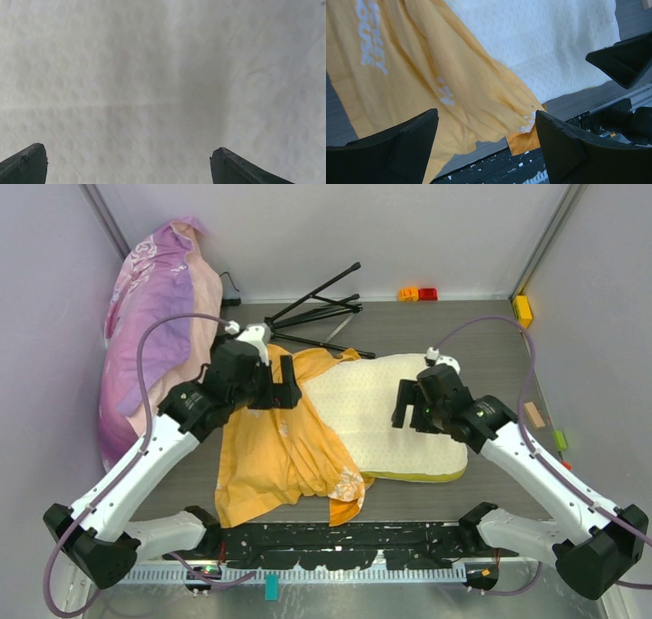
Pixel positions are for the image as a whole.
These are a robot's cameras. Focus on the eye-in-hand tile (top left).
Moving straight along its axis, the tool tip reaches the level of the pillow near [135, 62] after 8.2 centimeters.
